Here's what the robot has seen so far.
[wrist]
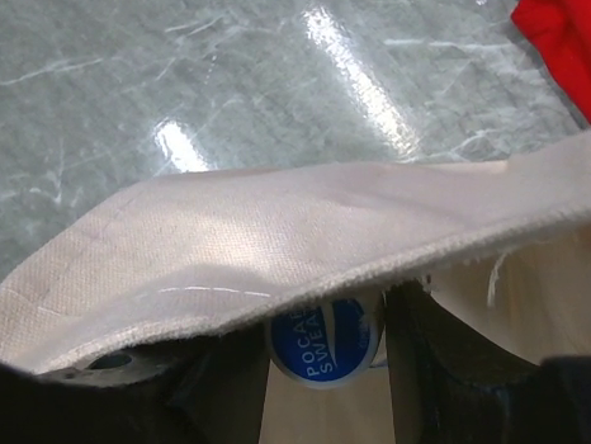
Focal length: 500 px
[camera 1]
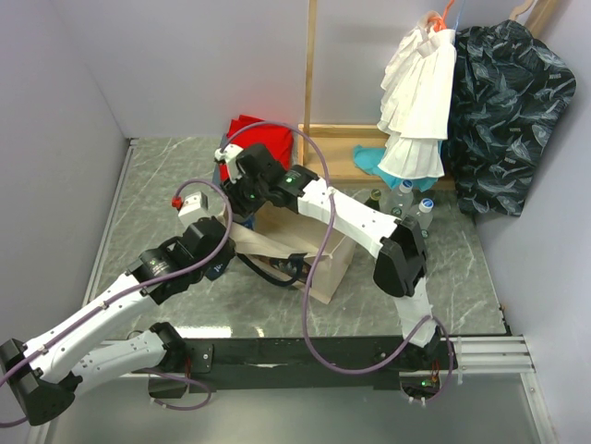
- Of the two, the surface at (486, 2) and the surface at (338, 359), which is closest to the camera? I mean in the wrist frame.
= surface at (338, 359)
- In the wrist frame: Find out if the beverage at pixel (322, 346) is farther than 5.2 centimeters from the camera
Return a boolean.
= true
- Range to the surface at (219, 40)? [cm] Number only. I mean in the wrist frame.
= 34.0
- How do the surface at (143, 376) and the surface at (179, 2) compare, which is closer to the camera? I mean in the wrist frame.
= surface at (143, 376)
